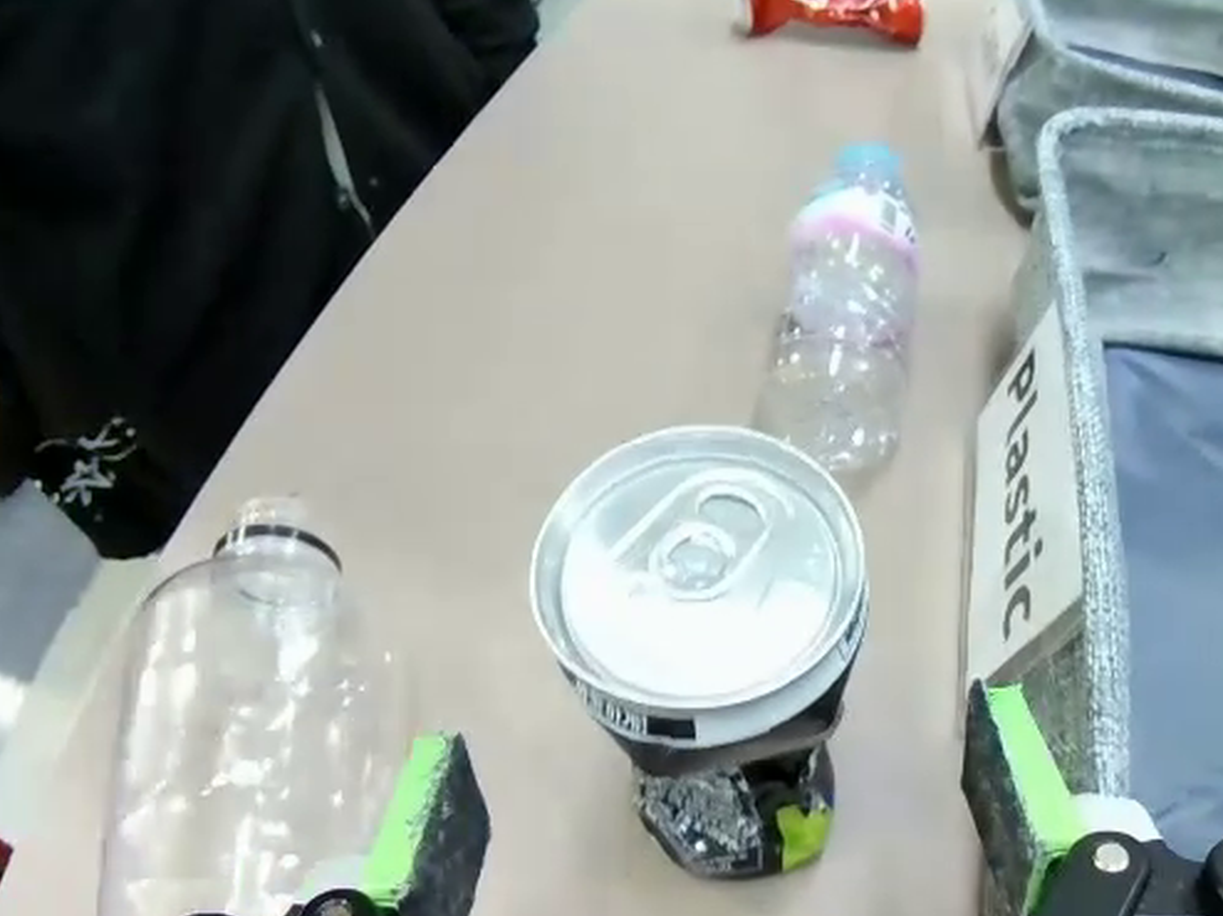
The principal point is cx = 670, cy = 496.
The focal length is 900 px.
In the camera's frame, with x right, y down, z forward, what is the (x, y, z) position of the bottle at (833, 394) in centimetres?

5.5, -3.4, 30.0

